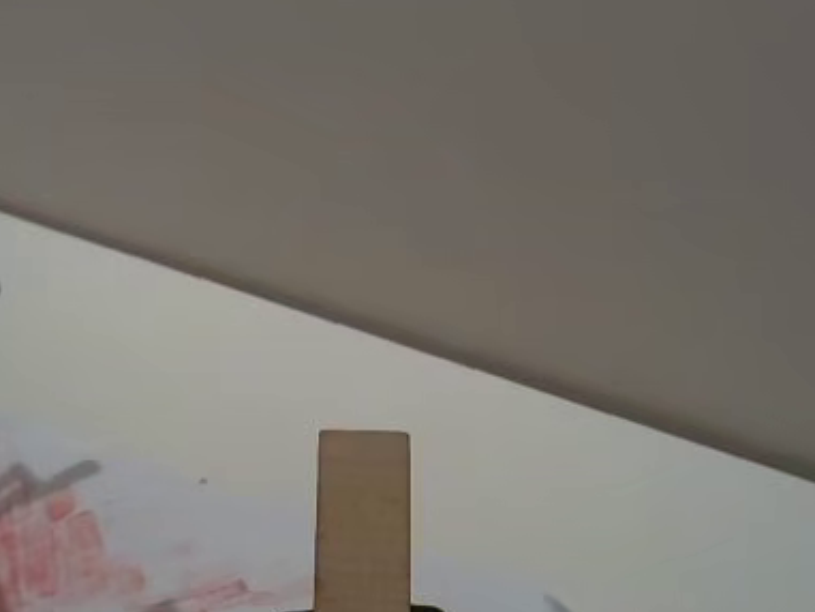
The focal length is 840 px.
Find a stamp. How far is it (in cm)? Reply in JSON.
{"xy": [364, 546], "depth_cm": 16.2}
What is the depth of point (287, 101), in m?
0.365
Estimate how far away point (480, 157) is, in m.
0.344
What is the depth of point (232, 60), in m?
0.361
